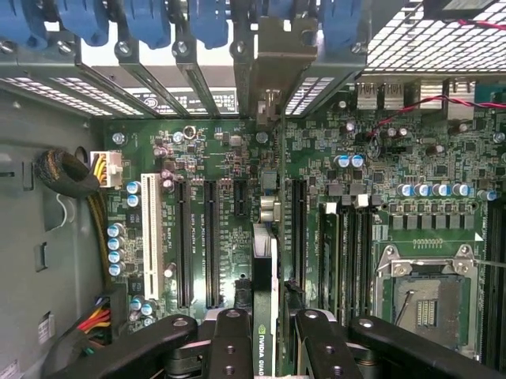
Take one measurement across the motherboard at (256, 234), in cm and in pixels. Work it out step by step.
True span ≈ 27.2 cm
Edges: (109, 240), (489, 225)
Apparent span = sqrt((489 - 109)^2 + (240 - 225)^2) = 380 px
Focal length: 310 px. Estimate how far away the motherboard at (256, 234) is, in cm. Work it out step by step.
Depth = focal length * true span / apparent span = 310 * 27.2 / 380 = 22.2 cm
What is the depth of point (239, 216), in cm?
22.0
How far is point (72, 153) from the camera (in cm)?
18.9
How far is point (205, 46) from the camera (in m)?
0.105
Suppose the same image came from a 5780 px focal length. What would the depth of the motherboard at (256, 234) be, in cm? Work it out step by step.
Depth = focal length * true span / apparent span = 5780 * 27.2 / 380 = 413.7 cm
